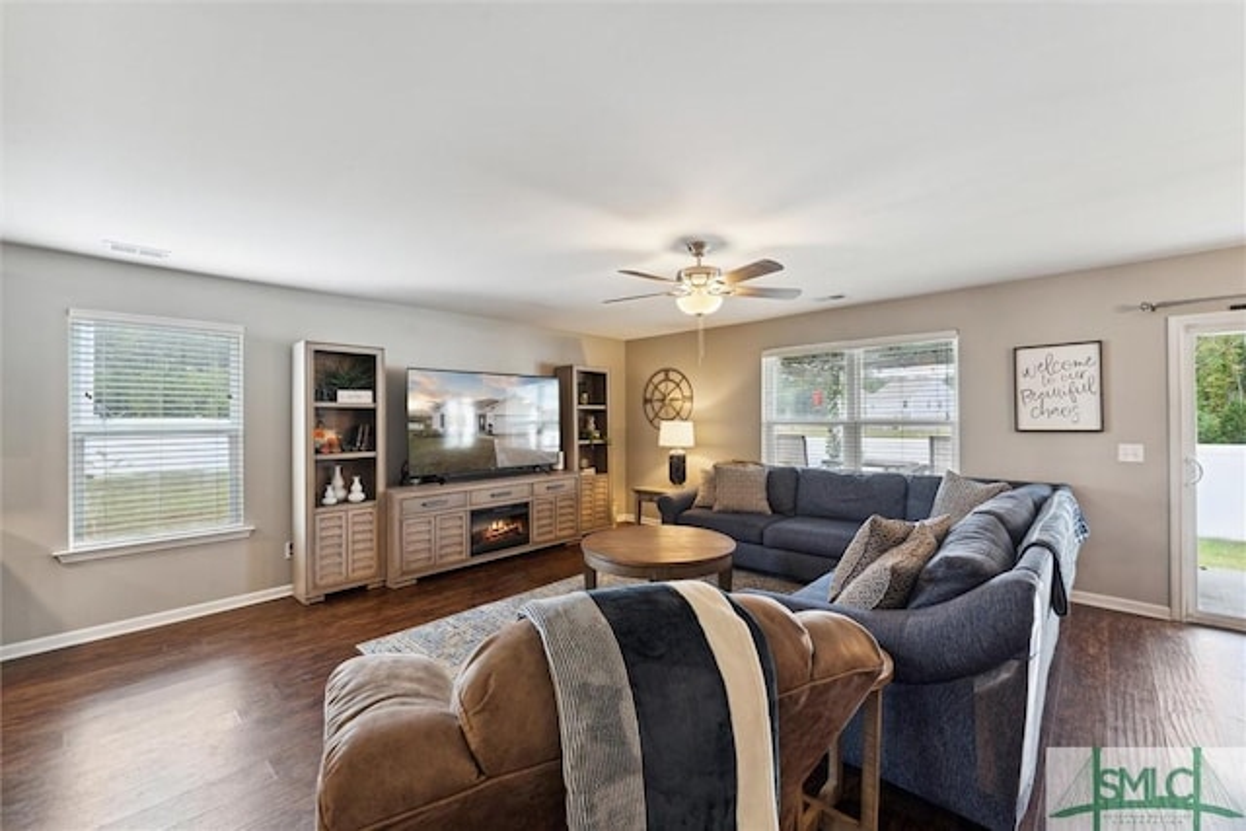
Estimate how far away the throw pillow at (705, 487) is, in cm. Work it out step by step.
Opposite edges: (713, 465), (706, 508)
Actual size ≈ 41.2 cm
Size in pixels = √((713 − 706)² + (508 − 465)²) = 44 px
Focal length ≈ 520 px
Distance from the camera = focal length × actual size / size in pixels = 520 × 41.2 / 44 = 486.9 cm
